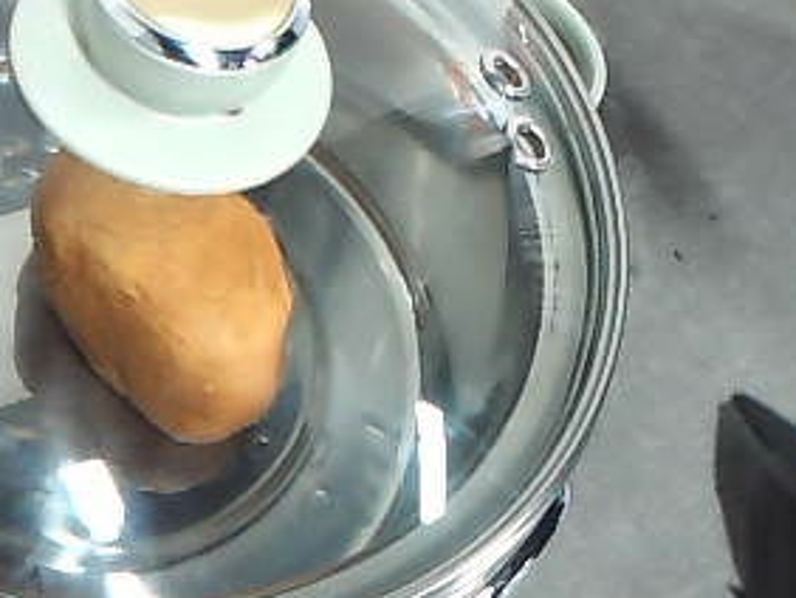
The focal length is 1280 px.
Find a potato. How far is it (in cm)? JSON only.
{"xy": [173, 291], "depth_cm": 32.7}
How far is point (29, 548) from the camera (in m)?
0.351
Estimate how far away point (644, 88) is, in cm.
58.3
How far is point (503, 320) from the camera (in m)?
0.344
